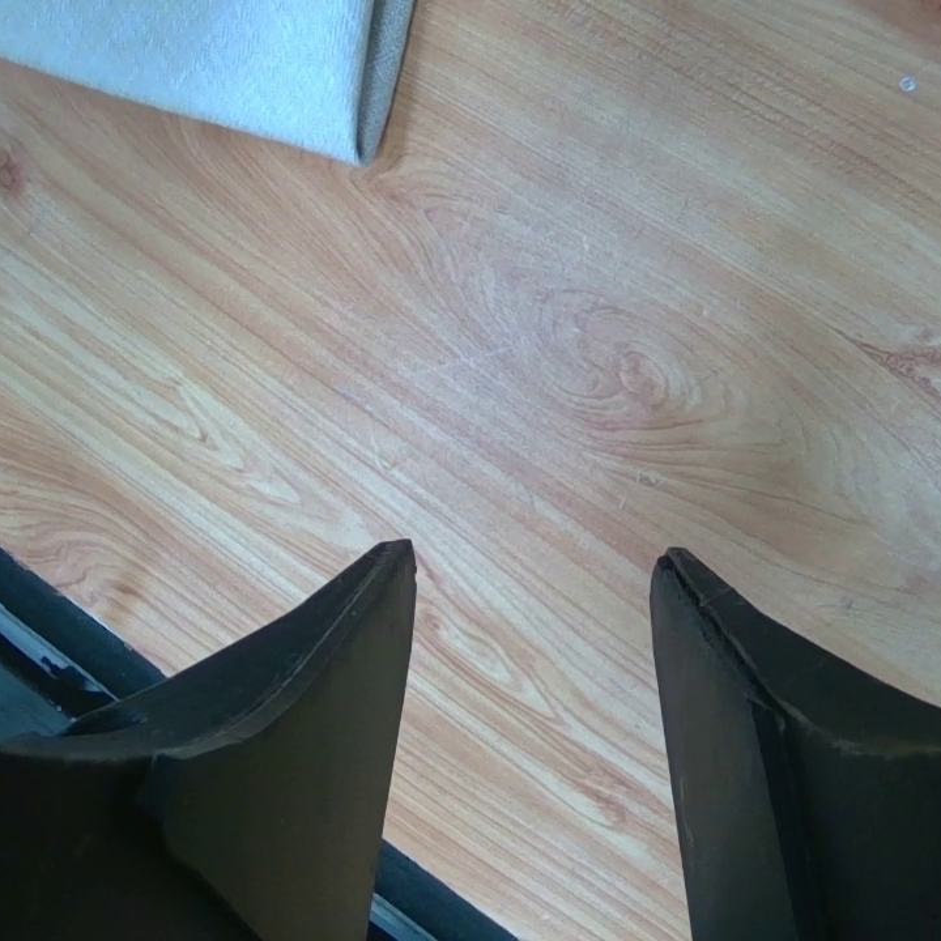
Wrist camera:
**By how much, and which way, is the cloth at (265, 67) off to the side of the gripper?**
left: 69 millimetres

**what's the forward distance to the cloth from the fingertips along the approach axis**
roughly 138 millimetres

